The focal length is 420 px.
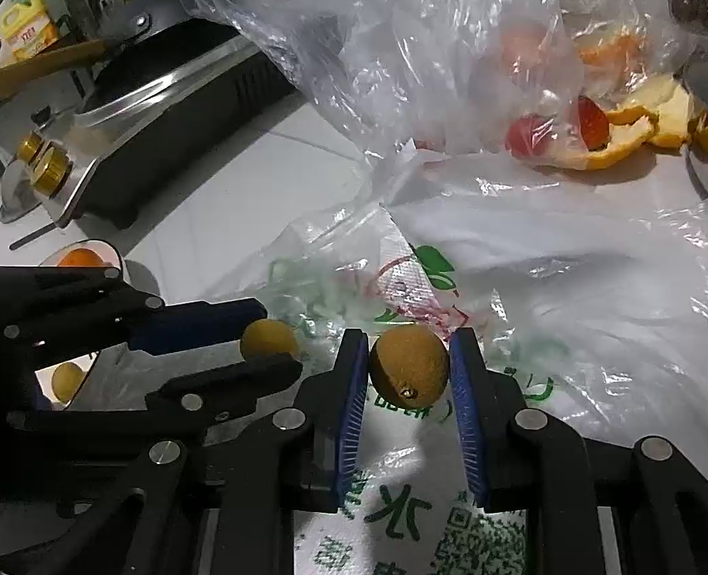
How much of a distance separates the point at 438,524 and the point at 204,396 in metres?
0.095

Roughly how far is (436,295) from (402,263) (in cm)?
2.1

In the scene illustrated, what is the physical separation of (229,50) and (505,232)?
0.318 meters

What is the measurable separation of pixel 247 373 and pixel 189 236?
0.188 metres

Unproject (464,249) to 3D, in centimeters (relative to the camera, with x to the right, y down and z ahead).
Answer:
(4.2, -1.4, 15.6)

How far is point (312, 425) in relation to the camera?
0.276 feet

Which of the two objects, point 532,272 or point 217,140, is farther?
point 217,140

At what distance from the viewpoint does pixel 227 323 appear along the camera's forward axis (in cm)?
16.9

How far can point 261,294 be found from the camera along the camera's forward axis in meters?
0.218

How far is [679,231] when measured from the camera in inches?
3.36

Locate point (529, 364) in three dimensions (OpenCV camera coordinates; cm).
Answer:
(6.9, 3.3, 15.6)

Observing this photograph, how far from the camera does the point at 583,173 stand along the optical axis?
0.219 meters

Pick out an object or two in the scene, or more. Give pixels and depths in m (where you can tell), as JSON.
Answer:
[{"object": "crumpled clear bag", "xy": [399, 12]}, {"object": "steel-and-black stove", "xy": [162, 120], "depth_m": 0.294}, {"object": "white table", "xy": [250, 188], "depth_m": 0.317}, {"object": "printed white bag", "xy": [547, 330], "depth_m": 0.140}]

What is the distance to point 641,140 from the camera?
0.190 metres

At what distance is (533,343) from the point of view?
14.6 cm

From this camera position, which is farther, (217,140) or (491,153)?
(217,140)

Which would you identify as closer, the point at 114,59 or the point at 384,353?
the point at 384,353

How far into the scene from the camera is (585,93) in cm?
22.0
